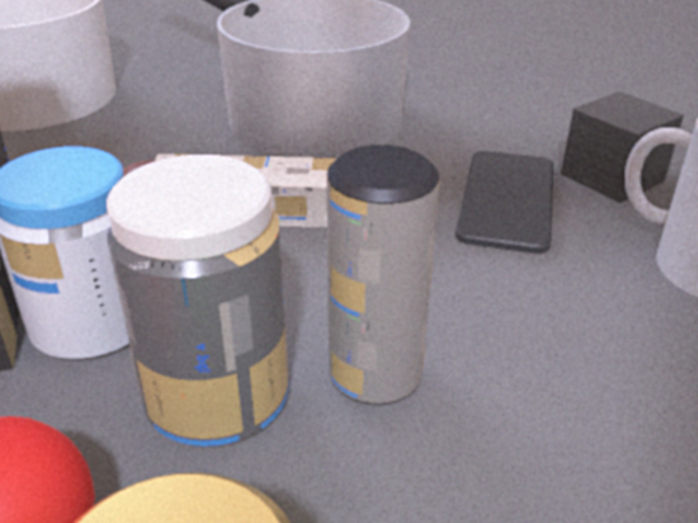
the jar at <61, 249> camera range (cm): 37.8
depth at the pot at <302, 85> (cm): 59.6
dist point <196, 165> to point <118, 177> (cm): 6.8
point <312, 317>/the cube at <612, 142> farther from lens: cube at <612, 142>
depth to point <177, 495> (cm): 22.0
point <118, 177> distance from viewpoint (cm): 39.3
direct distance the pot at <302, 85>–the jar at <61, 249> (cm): 28.1
